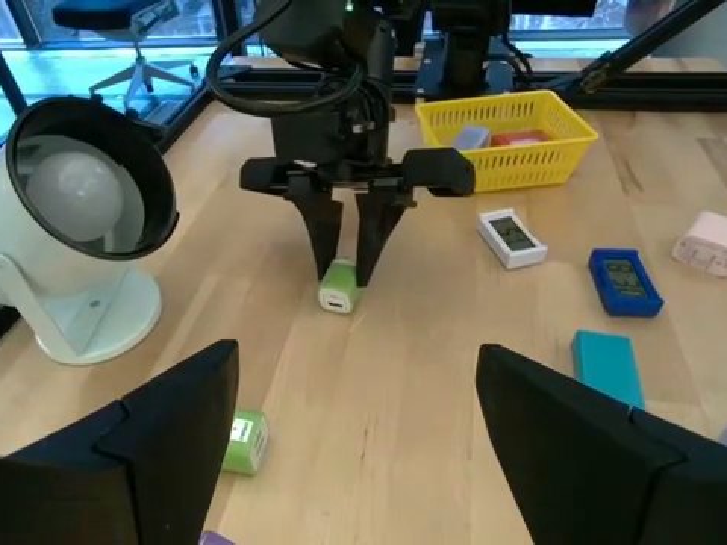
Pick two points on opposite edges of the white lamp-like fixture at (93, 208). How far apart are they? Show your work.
Actual size ≈ 15.2 cm
Opposite edges: (26, 319), (141, 130)
Apparent size = √((141 - 26)² + (319 - 130)²) = 221 px
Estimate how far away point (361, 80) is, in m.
0.335
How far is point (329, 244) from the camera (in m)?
0.405
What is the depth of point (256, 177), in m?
0.407
